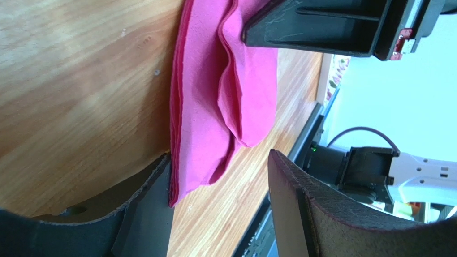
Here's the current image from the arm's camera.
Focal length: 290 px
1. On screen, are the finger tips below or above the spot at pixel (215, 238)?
The finger tips appear above the spot at pixel (215, 238) in the 2D image.
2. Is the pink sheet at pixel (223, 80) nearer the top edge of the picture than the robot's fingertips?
Yes.
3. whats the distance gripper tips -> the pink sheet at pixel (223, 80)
My estimate: 4.6 centimeters.
